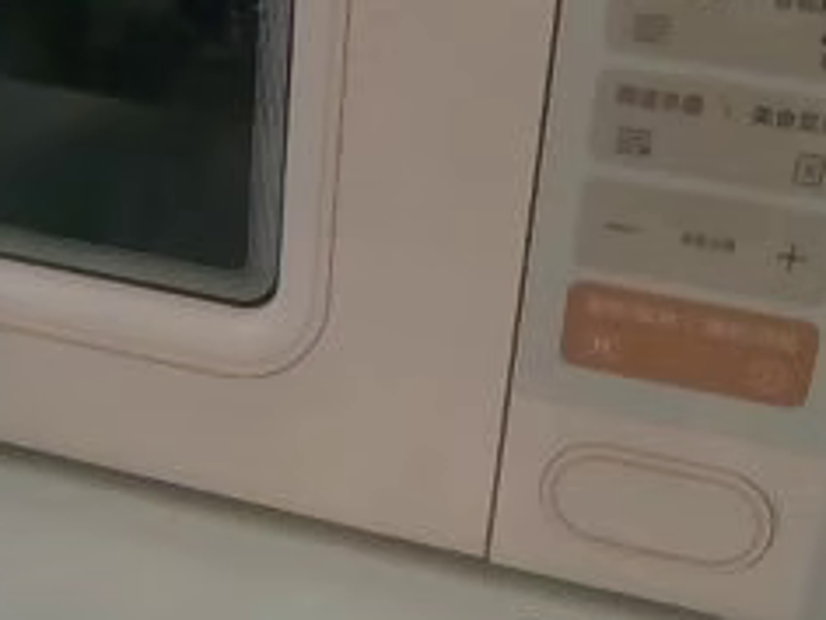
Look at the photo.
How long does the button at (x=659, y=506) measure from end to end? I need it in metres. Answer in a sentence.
The estimated length of the button at (x=659, y=506) is 0.056 m.
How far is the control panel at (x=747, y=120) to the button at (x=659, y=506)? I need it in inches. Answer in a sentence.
Measured in 3D, the distance from the control panel at (x=747, y=120) to the button at (x=659, y=506) is 4.0 in.
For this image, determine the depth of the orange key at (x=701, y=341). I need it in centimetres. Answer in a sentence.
From where the picture was taken, the orange key at (x=701, y=341) is about 32.3 cm away.
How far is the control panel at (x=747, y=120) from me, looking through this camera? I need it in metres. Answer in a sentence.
Relative to the camera, the control panel at (x=747, y=120) sits at a depth of 0.302 m.
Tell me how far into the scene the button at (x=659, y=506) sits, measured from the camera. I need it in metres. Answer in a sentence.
From the viewpoint of this photo, the button at (x=659, y=506) is 0.341 m away.
